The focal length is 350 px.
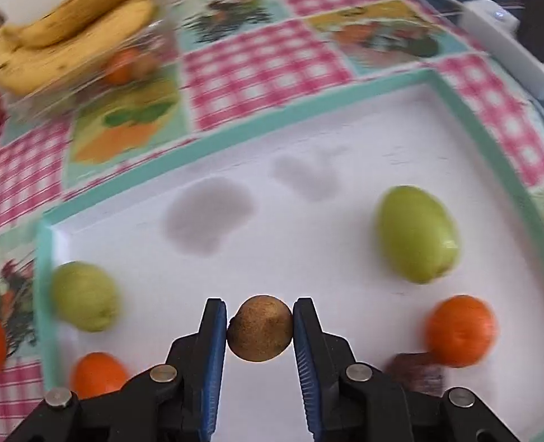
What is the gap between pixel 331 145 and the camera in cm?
21.4

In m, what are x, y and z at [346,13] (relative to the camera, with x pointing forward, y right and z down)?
(0.288, 0.075, -0.204)

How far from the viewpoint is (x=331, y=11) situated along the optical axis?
29.4 centimetres

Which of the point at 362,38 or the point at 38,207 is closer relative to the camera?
the point at 38,207

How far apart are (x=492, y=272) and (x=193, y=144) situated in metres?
0.191

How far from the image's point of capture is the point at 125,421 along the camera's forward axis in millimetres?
59

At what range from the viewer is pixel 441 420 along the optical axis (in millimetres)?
64

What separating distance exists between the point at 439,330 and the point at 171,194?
0.176 meters

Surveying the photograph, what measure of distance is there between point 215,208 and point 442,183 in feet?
0.463

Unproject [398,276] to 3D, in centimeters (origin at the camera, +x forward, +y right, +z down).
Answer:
(17.4, 6.8, 3.0)

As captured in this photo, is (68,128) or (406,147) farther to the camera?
(68,128)

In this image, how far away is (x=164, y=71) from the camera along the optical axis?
283 millimetres

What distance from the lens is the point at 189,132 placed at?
0.236m

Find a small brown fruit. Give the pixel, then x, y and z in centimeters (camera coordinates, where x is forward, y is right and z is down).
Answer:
(260, 329), at (11.0, -0.4, 3.6)

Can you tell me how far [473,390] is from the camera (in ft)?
0.465

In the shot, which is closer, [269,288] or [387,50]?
[269,288]

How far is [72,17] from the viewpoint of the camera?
236 millimetres

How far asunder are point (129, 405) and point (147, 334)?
127 mm
